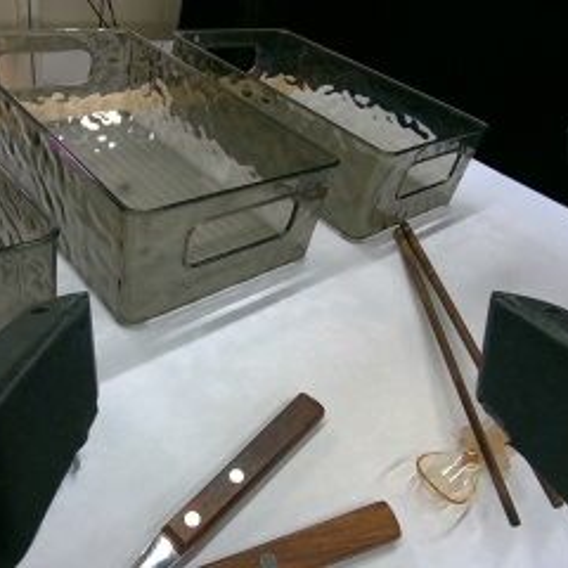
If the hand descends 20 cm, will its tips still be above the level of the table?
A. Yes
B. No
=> B. No
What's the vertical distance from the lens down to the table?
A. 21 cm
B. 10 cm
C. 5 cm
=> A. 21 cm
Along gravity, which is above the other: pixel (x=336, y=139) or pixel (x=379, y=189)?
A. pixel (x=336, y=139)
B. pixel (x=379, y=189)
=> A. pixel (x=336, y=139)
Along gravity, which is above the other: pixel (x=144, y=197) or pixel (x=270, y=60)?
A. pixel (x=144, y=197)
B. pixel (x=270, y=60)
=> B. pixel (x=270, y=60)
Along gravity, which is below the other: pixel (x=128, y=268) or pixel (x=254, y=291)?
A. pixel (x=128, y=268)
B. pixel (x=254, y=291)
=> B. pixel (x=254, y=291)
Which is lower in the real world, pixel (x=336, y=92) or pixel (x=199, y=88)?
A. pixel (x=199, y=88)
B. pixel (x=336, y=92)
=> B. pixel (x=336, y=92)
